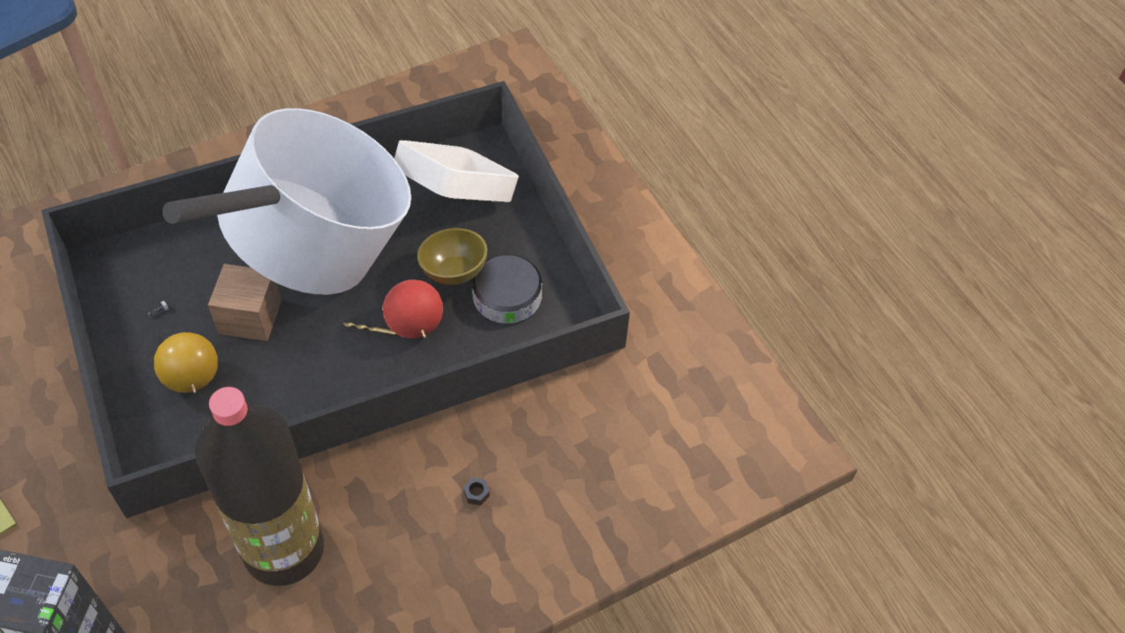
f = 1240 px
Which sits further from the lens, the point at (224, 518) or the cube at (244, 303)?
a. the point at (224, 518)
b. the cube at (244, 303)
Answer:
b. the cube at (244, 303)
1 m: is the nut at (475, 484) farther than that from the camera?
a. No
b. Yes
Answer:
b. Yes
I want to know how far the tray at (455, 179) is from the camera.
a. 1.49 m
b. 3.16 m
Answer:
a. 1.49 m
